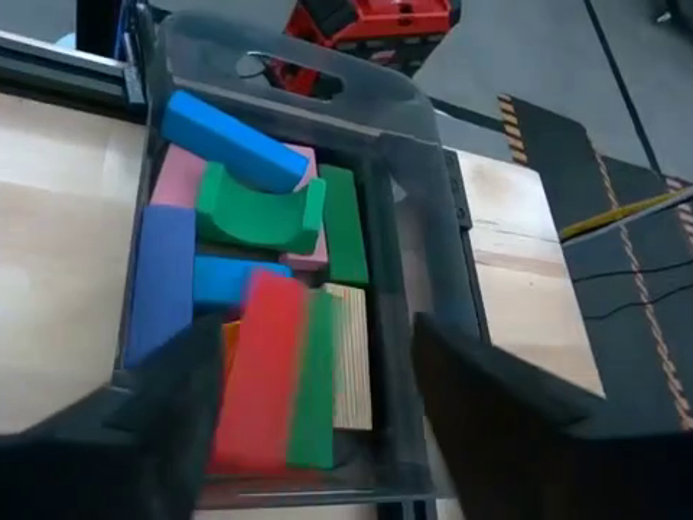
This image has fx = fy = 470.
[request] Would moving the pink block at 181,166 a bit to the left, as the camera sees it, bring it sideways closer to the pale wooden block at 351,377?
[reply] no
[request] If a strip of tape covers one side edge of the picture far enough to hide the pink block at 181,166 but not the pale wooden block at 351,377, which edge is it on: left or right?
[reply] left
